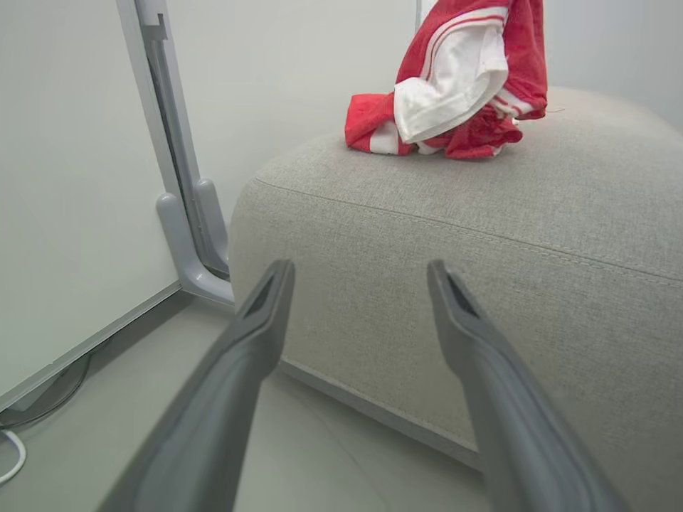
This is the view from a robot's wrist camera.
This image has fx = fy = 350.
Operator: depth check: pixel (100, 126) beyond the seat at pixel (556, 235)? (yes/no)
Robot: Yes
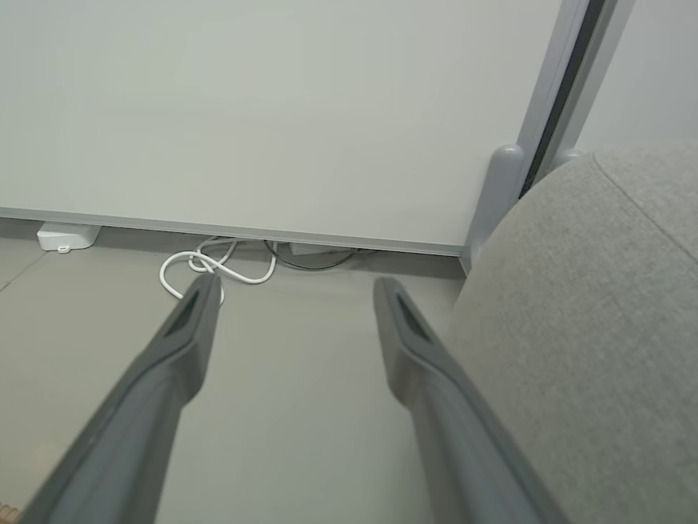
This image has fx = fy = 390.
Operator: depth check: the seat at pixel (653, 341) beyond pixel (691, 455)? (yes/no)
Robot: Yes
